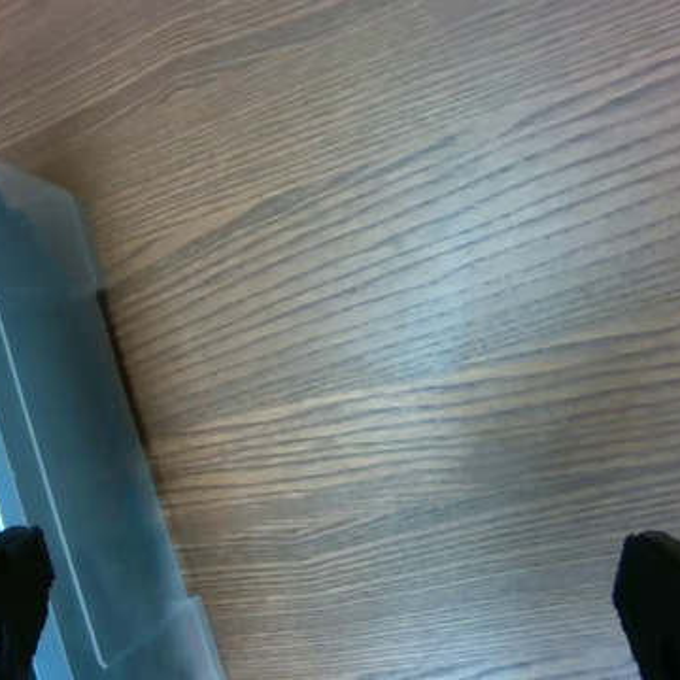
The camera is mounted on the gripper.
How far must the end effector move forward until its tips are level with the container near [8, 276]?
224 millimetres.

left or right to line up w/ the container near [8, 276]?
Left.

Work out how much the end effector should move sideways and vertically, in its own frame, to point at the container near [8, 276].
167 millimetres left, then 30 millimetres down.

